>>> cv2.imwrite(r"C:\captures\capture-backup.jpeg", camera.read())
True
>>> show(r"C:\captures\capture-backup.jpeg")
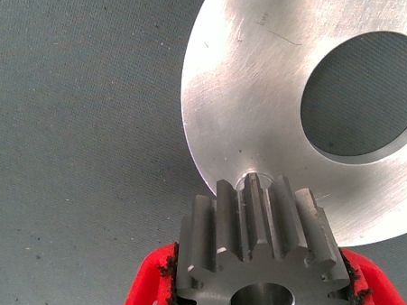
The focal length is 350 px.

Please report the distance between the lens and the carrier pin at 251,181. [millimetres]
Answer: About 90 millimetres.
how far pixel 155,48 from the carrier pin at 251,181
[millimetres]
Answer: About 63 millimetres.
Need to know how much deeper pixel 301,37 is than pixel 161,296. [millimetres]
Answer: About 44 millimetres.
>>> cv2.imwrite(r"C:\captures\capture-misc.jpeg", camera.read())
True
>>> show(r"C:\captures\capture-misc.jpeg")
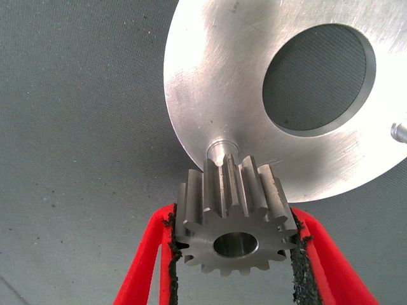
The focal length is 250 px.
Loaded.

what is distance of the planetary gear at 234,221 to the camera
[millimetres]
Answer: About 77 millimetres.
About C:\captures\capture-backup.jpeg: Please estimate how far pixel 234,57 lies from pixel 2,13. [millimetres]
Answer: About 78 millimetres.
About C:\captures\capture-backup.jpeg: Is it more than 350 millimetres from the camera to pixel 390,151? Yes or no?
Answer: No.
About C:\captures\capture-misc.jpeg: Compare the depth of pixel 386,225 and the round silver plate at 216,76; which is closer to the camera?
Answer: The round silver plate at 216,76.
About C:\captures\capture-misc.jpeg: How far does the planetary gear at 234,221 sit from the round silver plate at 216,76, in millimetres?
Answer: About 64 millimetres.
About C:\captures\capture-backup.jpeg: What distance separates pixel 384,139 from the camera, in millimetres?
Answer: About 141 millimetres.
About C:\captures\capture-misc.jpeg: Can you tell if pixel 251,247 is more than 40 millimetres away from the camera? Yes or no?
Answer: Yes.
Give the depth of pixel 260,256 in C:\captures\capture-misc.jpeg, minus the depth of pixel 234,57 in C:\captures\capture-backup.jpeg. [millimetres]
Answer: -35 millimetres.
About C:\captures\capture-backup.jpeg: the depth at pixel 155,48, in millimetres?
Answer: About 125 millimetres.
